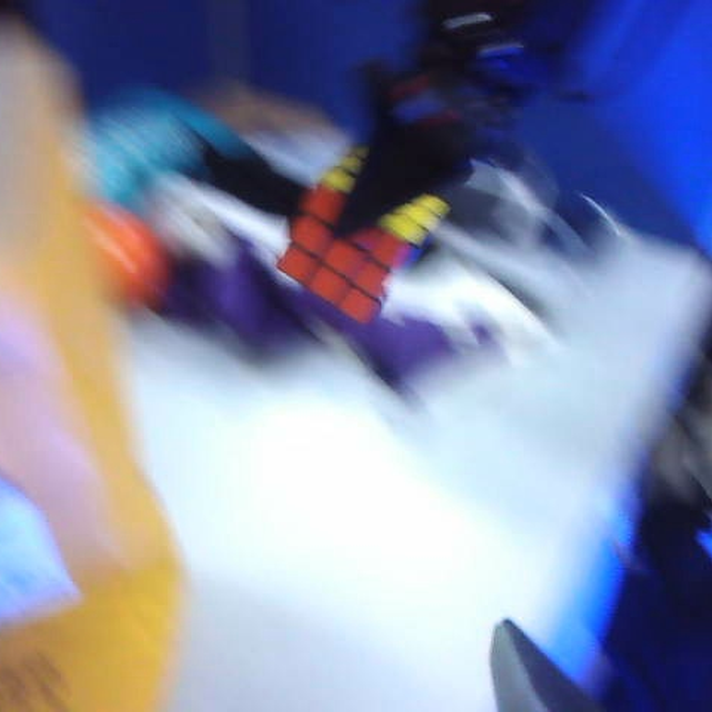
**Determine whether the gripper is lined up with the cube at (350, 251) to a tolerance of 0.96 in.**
no

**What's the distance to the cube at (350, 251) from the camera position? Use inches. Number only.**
12.6

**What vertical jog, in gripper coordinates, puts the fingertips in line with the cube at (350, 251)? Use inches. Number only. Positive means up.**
-1.2

